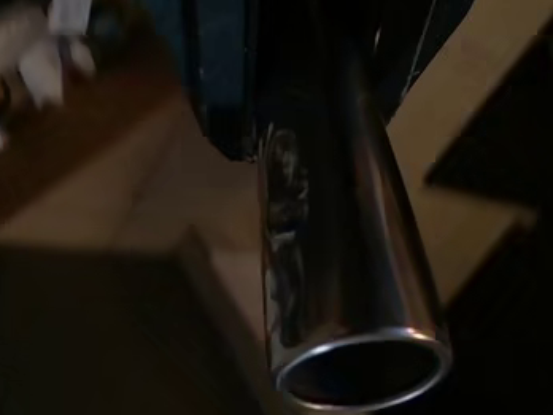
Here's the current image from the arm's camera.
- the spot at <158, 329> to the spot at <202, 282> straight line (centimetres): 13.8
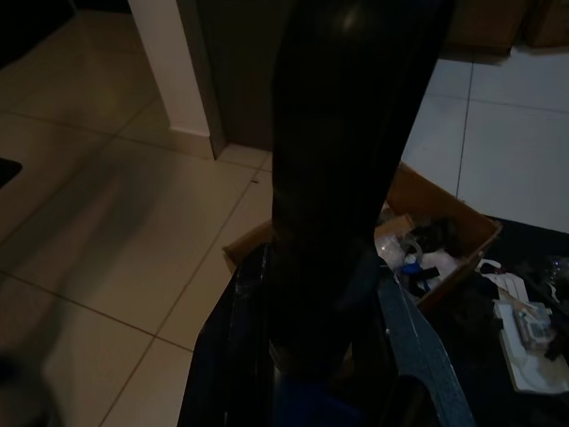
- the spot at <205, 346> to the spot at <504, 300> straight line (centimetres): 70.7
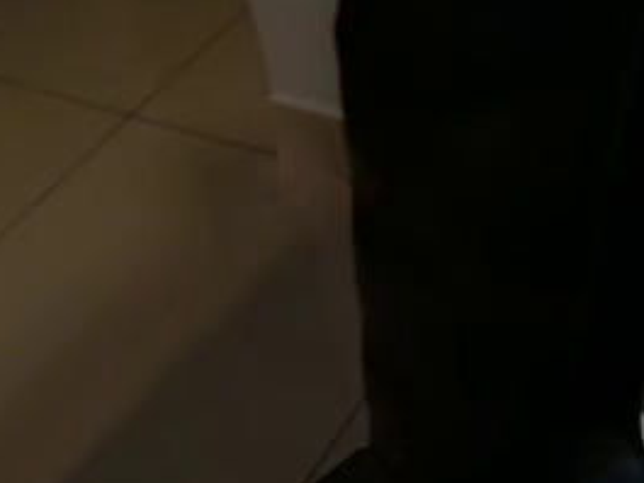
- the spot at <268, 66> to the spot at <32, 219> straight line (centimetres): 29.6
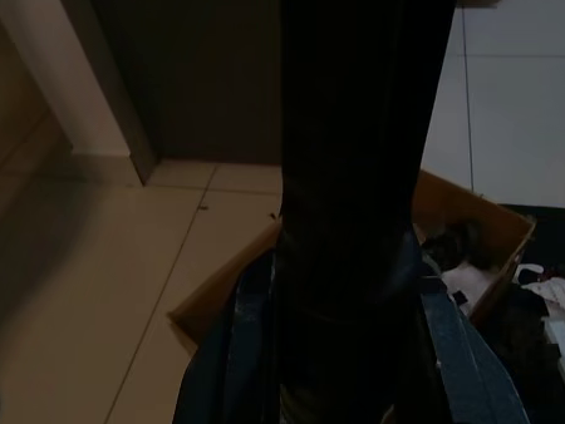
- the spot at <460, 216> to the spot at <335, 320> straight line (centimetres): 63.3
